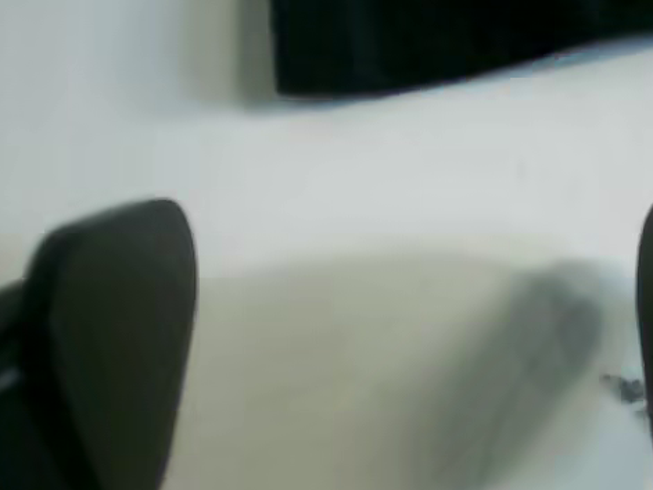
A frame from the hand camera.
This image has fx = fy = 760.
(1) How much distance separates the camera from the surface at <214, 67>?
Solution: 15.0cm from the camera.
(2) From where this photo was taken, how far away is the surface at <498, 425>?
Solution: 11.9cm, roughly.
(3) Tell me the distance from the camera to the surface at <474, 432>.
Solution: Around 11.9cm.
(4) Is the gap between the camera and the surface at <247, 340> smaller than 20cm? Yes or no?
Solution: Yes.
(5) What's the distance from my viewpoint to the surface at <157, 49>?
Solution: About 15.4cm.
(6) Along the viewing direction, how far away is the surface at <179, 125>?
Solution: About 14.9cm.
